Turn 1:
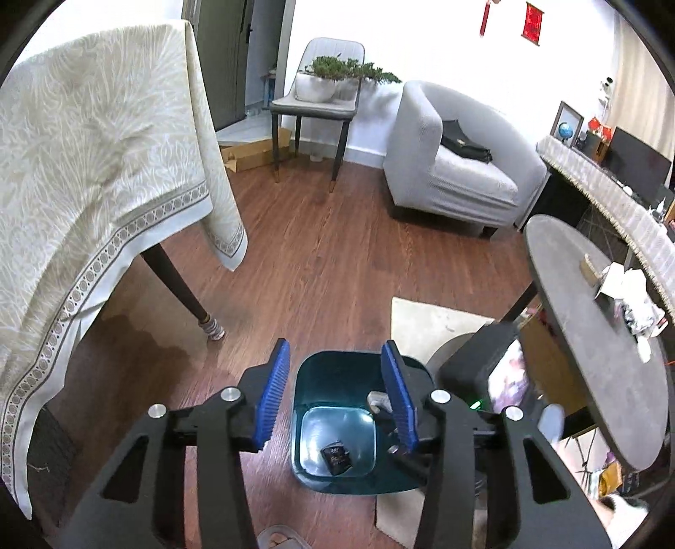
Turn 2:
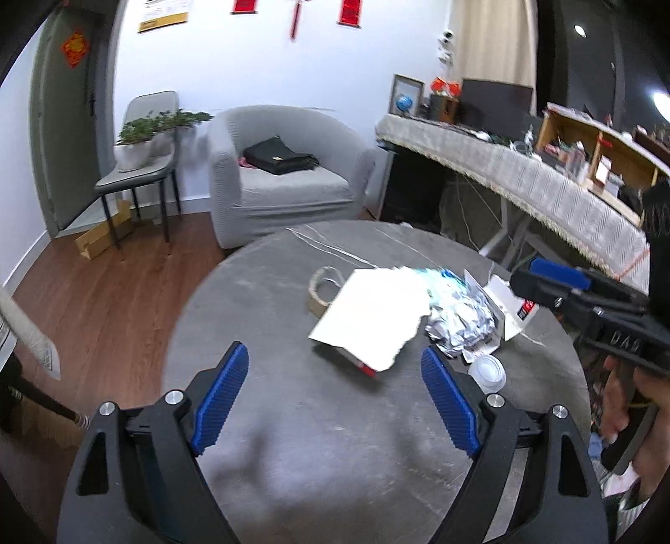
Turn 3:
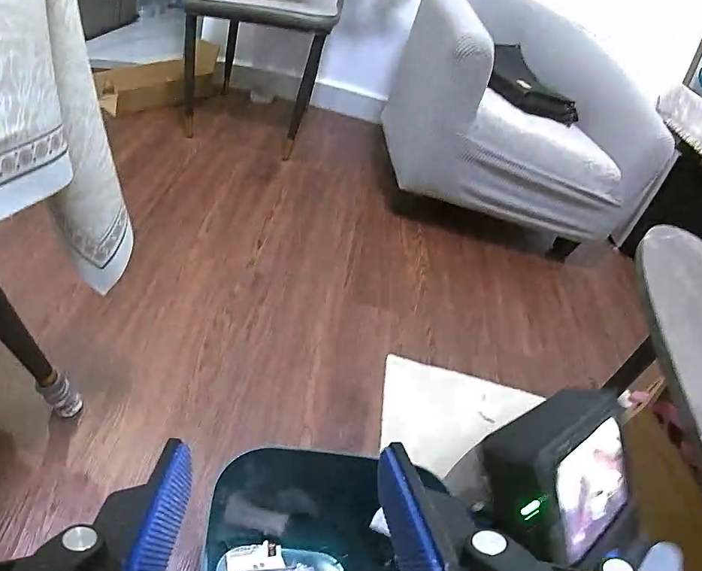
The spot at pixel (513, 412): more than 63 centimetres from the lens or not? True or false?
true

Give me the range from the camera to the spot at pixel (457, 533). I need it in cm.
8.4 centimetres

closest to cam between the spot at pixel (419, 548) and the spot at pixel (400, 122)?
the spot at pixel (419, 548)

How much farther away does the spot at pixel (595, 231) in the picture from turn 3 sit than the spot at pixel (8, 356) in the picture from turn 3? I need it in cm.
57.9 centimetres

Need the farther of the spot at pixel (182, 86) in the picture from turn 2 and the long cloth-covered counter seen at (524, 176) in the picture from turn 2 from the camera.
the spot at pixel (182, 86) in the picture from turn 2

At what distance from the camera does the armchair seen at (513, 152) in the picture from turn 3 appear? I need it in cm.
101.8 centimetres

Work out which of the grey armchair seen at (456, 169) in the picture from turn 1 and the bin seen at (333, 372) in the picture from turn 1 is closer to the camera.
the bin

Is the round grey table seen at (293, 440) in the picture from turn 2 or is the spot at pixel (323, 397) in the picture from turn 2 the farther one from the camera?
the spot at pixel (323, 397) in the picture from turn 2

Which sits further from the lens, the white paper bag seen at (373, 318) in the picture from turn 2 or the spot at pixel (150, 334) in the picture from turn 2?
the spot at pixel (150, 334) in the picture from turn 2

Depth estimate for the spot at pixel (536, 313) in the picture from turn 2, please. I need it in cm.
28.3 centimetres

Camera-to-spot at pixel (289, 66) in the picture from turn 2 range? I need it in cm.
109.7 centimetres

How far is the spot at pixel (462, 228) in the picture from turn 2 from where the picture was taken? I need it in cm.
150.4 centimetres

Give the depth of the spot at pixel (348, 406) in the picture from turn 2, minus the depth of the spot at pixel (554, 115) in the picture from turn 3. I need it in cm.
-98.9 centimetres

